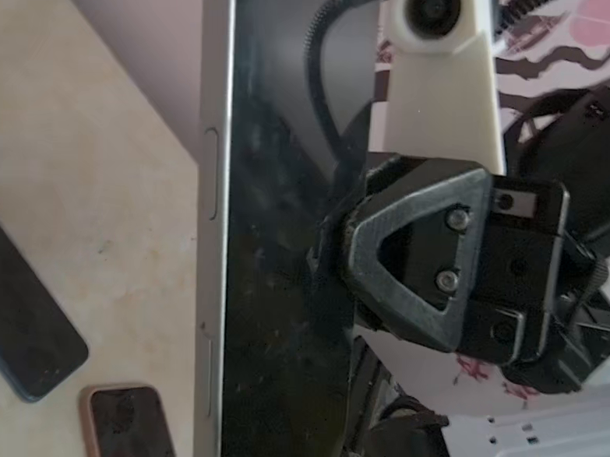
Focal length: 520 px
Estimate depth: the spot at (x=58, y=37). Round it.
Roughly 67 cm from the viewpoint.
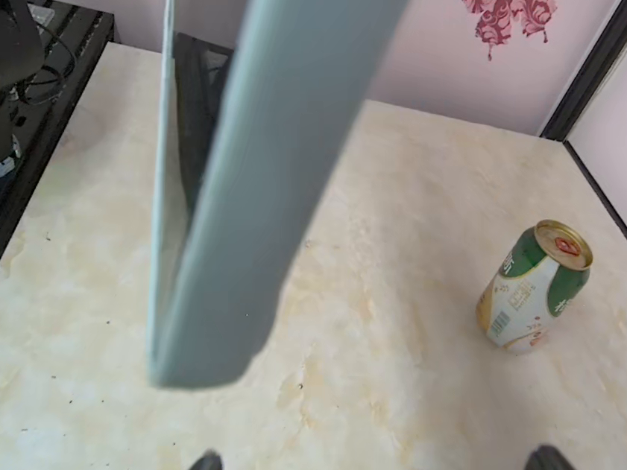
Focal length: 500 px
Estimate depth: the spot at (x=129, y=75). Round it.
Roughly 62 cm from the viewpoint.
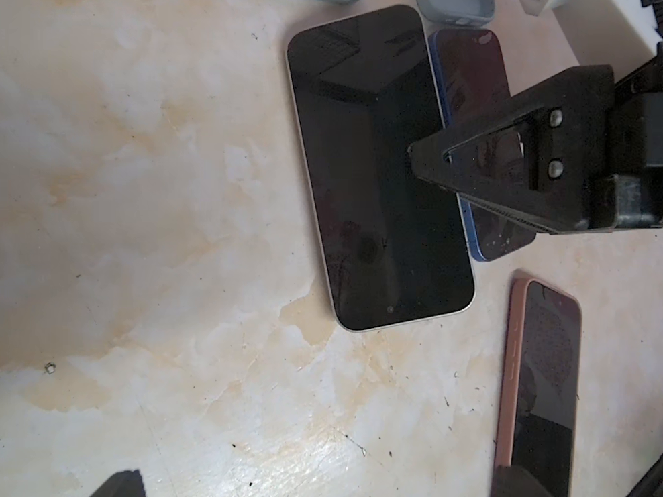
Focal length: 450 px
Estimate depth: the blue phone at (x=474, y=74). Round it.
Roughly 31 cm from the viewpoint.
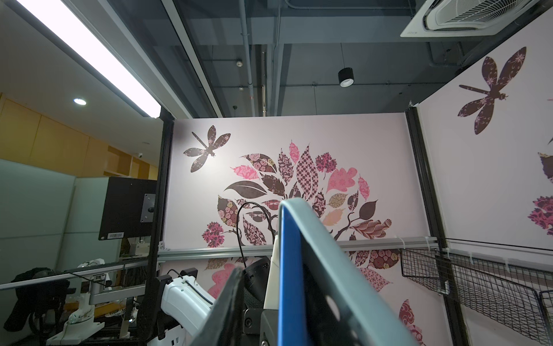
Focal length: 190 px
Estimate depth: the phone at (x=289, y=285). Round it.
Roughly 7 cm from the viewpoint.
